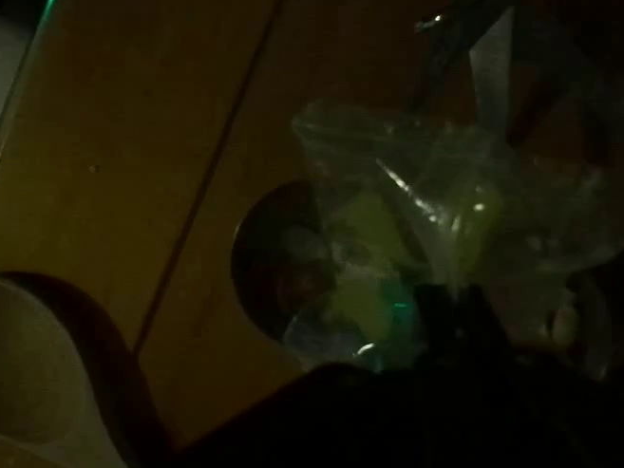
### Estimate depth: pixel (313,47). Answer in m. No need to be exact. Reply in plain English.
The estimated depth of pixel (313,47) from the camera is 0.27 metres.

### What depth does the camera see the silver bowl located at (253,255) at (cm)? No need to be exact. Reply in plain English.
The range from the camera to the silver bowl located at (253,255) is 25 centimetres.

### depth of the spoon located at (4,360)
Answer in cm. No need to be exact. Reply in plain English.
The distance from the camera to the spoon located at (4,360) is 28 centimetres.

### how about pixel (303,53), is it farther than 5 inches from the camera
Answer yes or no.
yes

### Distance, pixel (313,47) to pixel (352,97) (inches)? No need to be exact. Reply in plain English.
The real-world distance between pixel (313,47) and pixel (352,97) is approximately 1 inch.

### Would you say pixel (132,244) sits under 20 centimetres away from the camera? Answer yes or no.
no

